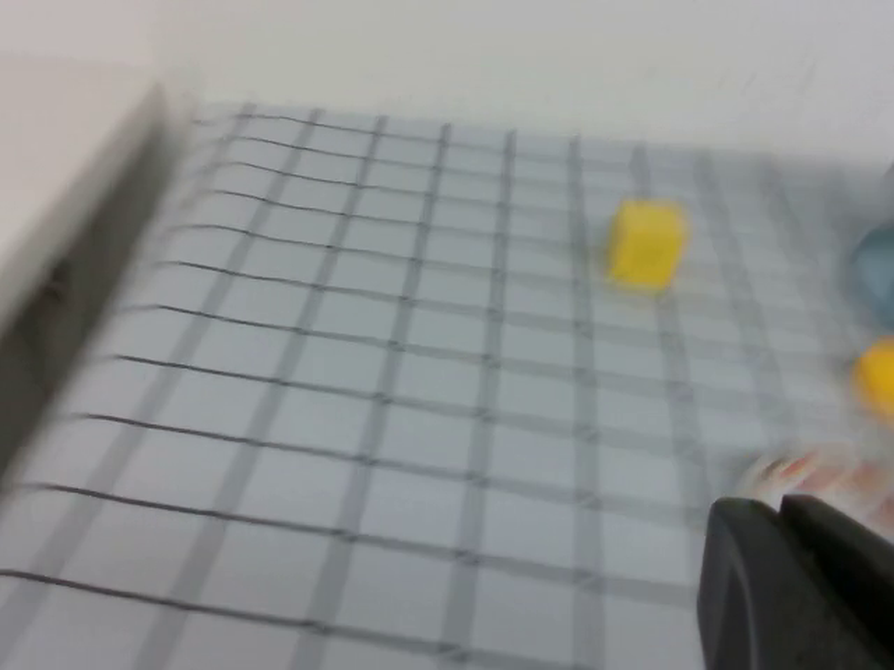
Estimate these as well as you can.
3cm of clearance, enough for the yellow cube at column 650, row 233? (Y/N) N.
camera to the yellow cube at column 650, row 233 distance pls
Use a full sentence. The z-distance from the camera to the yellow cube at column 650, row 233 is 19.0in.
